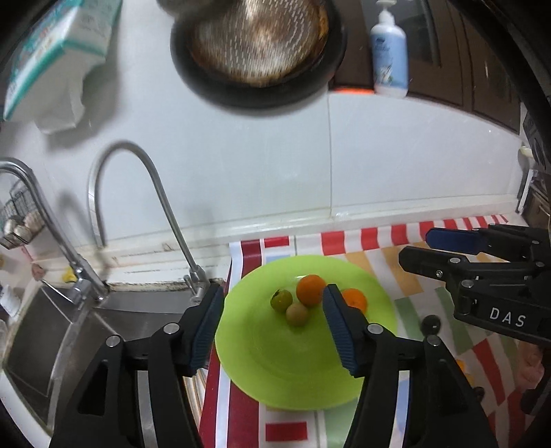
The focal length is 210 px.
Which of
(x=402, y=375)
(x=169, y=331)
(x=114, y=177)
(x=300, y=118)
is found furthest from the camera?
(x=114, y=177)

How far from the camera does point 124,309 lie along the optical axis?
0.307 meters

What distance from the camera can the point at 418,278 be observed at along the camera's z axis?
0.267 meters

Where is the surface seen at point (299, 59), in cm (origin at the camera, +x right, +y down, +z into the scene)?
(2.9, -19.7, 17.7)

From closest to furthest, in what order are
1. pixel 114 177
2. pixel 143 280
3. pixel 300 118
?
pixel 300 118
pixel 114 177
pixel 143 280

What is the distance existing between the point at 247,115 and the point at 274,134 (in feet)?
0.152

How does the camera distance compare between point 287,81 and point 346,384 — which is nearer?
point 346,384

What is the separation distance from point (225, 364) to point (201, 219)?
0.784 ft

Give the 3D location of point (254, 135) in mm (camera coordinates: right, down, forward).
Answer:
(-26, -137, 272)

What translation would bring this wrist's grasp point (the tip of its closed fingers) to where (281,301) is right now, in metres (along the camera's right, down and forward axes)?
(0.010, 0.046, 0.117)

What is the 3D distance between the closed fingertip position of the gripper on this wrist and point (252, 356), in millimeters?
131

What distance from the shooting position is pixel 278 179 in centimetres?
31.4

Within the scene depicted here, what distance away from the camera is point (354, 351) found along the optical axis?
0.215 feet

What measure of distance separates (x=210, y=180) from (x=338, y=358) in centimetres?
29.8

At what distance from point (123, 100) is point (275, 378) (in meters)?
0.422

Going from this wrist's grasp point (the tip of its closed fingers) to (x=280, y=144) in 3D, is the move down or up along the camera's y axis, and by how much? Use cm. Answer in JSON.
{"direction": "up", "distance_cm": 16.2}

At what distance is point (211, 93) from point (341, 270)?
0.296 meters

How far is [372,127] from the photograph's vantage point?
0.864ft

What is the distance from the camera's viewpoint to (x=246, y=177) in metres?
0.309

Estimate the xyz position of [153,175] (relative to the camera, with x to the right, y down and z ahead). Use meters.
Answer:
(-0.129, -0.063, 0.196)

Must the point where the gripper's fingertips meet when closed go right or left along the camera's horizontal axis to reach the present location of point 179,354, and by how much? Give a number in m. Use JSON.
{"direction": "left", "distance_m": 0.034}

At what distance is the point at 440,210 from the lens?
0.335 meters

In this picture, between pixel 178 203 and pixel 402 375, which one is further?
pixel 178 203

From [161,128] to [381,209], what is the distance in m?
0.389

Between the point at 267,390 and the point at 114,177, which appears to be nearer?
the point at 267,390

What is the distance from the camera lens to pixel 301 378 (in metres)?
0.183

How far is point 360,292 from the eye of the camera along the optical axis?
0.761 feet
